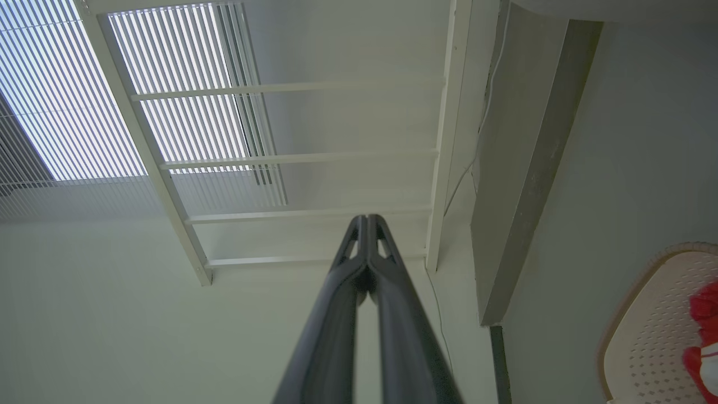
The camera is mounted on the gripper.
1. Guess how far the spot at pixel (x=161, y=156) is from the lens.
Looks like 83.5 centimeters.
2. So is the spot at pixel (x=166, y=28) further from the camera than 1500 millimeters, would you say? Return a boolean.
False
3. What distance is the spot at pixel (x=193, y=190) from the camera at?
Somewhere near 97.1 centimeters.
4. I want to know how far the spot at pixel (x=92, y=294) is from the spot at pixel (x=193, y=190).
I'd say 61.2 centimeters.
